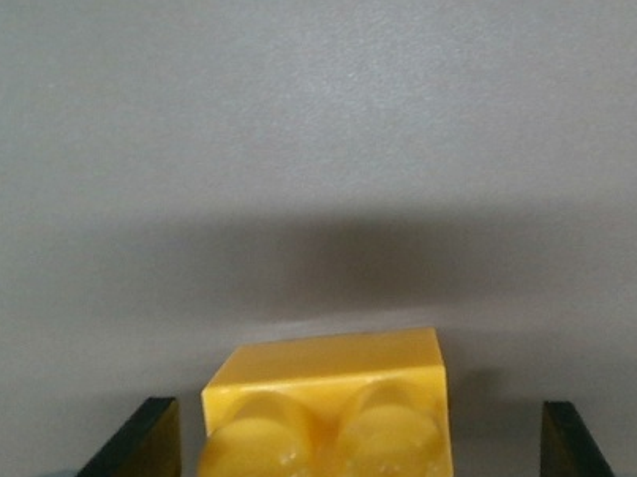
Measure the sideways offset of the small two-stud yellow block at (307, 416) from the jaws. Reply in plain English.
The lateral move that lines the hand up with the small two-stud yellow block at (307, 416) is 0.015 metres left.
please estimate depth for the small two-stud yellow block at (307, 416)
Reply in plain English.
The camera sees the small two-stud yellow block at (307, 416) at a depth of 0.162 metres.
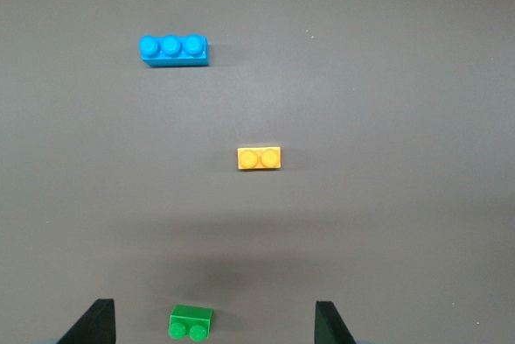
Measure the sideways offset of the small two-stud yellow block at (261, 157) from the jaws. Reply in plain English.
The lateral move that lines the hand up with the small two-stud yellow block at (261, 157) is 0.045 metres right.
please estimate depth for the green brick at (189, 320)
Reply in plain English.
The camera sees the green brick at (189, 320) at a depth of 0.524 metres.
